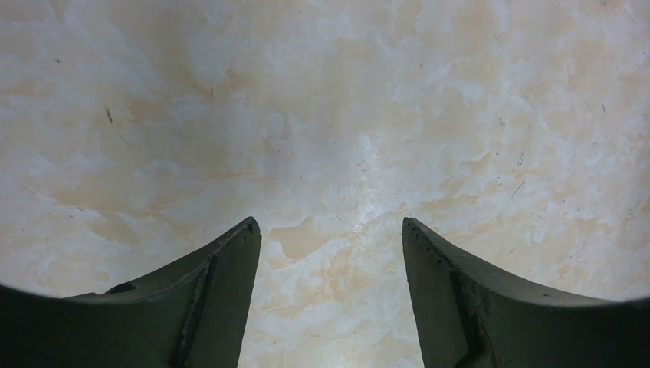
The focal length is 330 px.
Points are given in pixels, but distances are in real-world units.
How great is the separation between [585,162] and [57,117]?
0.387 meters

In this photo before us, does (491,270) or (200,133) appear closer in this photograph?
(491,270)

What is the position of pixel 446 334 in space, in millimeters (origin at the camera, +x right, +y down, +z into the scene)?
(33, 43, 93)

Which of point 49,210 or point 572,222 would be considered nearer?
point 49,210

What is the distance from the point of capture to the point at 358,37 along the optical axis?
20.8 cm

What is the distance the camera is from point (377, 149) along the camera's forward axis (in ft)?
0.750

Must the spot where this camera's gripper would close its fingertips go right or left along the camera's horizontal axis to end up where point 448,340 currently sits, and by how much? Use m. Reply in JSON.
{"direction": "right", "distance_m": 0.033}

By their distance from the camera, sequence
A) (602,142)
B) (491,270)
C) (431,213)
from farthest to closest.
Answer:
(602,142), (431,213), (491,270)

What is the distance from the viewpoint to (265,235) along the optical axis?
220 mm

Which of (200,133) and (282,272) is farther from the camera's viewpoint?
(282,272)

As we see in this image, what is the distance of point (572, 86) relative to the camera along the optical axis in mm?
264

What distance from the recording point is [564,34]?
250 millimetres

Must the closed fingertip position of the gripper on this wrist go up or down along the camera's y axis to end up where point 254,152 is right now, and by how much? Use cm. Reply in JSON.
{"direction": "up", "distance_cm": 3.9}

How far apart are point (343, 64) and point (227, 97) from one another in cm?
7.5

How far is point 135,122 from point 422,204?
0.645 feet

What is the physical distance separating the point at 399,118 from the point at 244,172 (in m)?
0.110

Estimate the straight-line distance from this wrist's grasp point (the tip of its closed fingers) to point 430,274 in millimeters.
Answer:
54

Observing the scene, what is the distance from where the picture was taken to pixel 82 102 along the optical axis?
175mm

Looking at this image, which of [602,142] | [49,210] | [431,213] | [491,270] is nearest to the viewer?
[491,270]

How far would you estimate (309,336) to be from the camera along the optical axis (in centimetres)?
24.8

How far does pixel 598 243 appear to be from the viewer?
31.7 centimetres

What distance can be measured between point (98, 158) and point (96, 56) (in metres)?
0.054

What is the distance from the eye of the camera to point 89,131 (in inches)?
7.04

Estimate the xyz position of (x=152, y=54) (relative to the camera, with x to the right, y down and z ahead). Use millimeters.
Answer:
(-97, -71, 179)

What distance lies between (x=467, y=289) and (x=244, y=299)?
8.0 cm

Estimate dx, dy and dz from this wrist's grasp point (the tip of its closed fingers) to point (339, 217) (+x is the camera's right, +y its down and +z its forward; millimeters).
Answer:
(6, 4, 83)

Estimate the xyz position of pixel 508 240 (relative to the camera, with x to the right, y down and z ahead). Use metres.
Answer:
(0.153, 0.048, 0.282)
